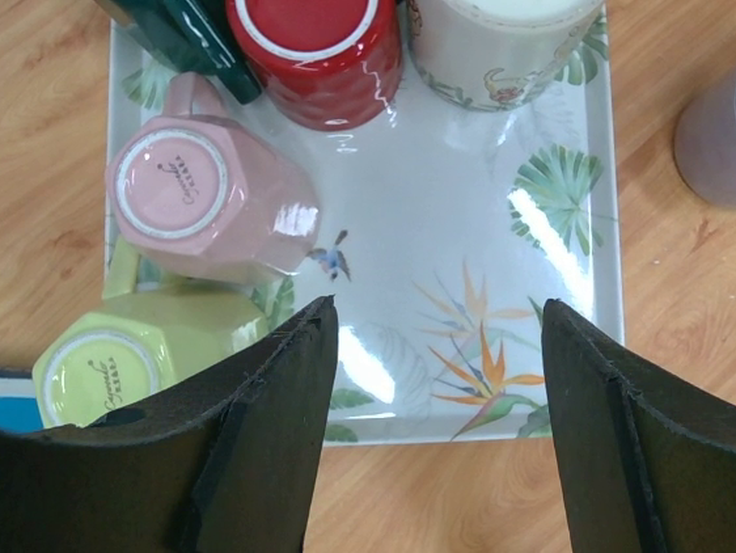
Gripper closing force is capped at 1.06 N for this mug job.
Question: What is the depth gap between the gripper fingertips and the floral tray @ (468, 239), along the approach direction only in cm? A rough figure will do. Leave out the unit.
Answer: 15

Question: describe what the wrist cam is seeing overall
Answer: A pale tray with a tropical leaf and flower print sits on a wood-grain surface, with several upturned mugs or cups along its left and top edges. Two dark gripper fingers reach in from the bottom of the frame. Part of another rounded object shows at the right edge, off the tray.

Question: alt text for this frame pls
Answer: Gripper above upturned mugs on a floral tray

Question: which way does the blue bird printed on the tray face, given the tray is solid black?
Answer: The tray isn't black, it's a pale whitish colour with a printed pattern.

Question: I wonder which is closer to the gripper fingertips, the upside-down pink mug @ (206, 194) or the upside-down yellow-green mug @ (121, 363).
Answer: upside-down pink mug

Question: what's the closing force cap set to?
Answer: 1.06 N

